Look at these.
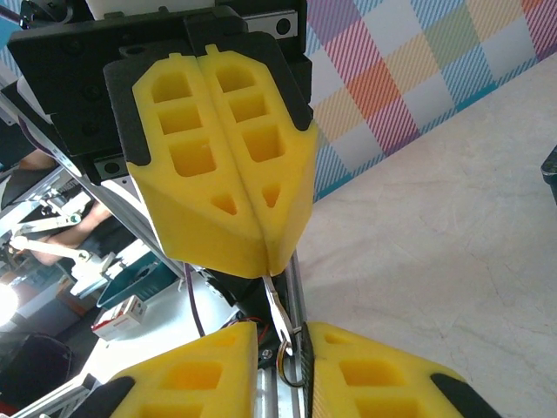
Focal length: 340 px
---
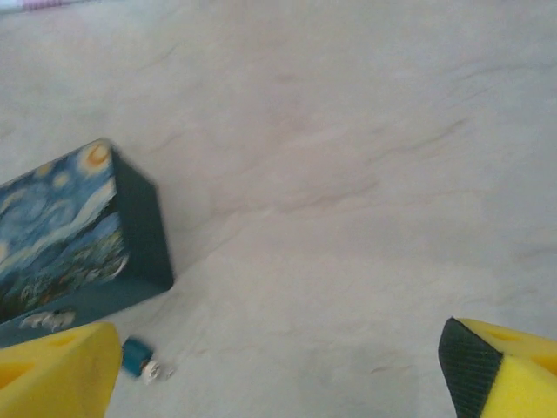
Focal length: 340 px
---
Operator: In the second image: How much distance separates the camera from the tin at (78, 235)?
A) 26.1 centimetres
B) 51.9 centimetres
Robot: A
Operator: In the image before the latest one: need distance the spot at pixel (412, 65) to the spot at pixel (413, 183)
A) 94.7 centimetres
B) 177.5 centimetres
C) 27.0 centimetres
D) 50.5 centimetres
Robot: C
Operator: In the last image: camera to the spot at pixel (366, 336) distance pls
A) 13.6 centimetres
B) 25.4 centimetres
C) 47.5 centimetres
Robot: B
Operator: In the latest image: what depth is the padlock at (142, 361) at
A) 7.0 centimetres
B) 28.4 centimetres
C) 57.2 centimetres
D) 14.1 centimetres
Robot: B
